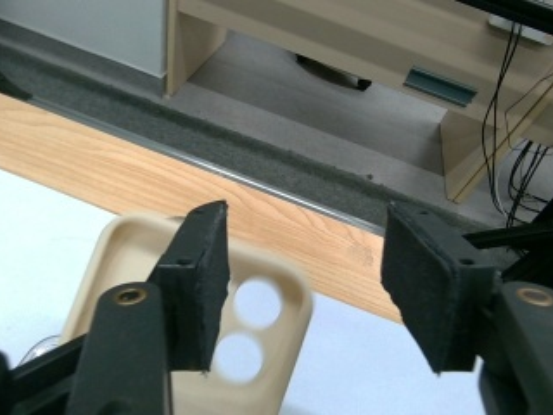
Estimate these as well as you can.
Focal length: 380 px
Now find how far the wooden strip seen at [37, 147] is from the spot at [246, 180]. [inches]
37.3in
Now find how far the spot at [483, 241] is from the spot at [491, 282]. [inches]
46.4in
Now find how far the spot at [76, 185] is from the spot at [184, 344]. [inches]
11.0in
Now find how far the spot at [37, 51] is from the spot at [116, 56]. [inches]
13.7in
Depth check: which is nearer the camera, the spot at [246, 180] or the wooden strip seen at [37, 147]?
the wooden strip seen at [37, 147]
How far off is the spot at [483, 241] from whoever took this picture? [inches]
43.4in
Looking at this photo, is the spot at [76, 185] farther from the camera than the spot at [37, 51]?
no
